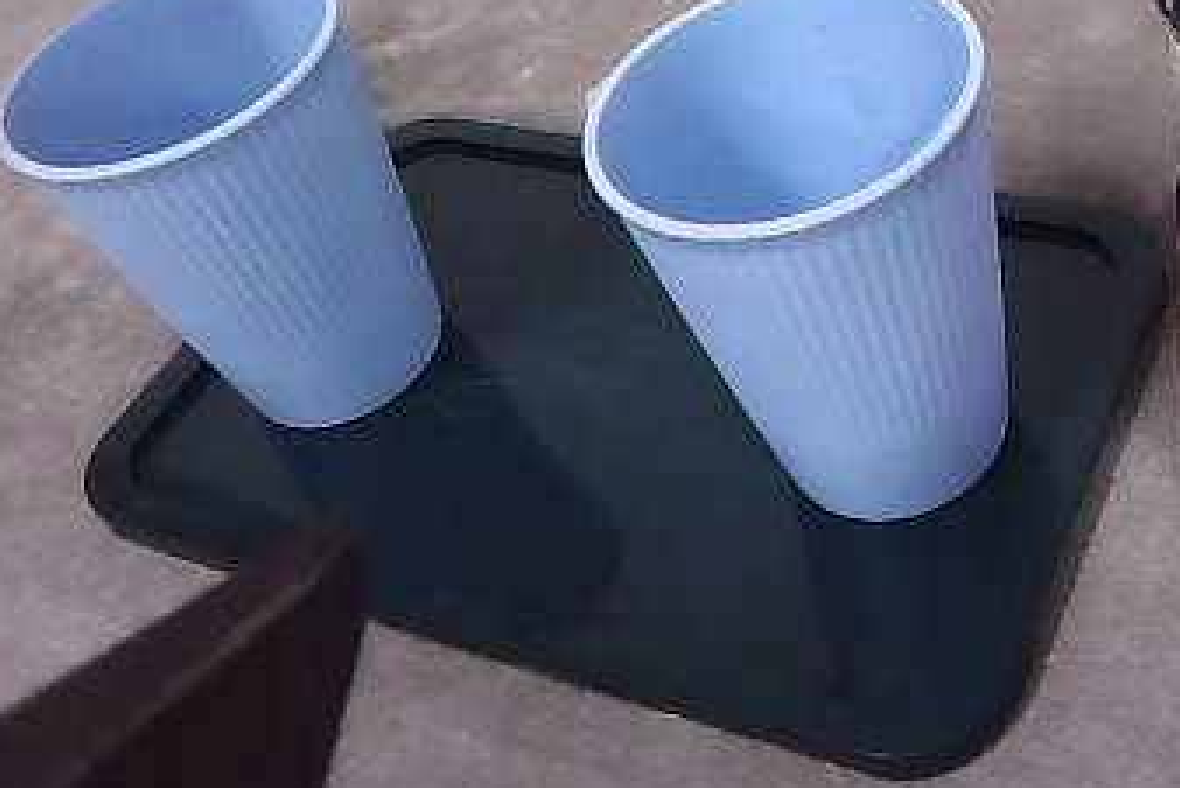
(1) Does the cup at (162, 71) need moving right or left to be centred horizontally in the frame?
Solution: Right
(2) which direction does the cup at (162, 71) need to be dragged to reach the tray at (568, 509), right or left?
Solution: Right
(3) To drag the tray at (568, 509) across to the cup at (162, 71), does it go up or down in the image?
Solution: Up
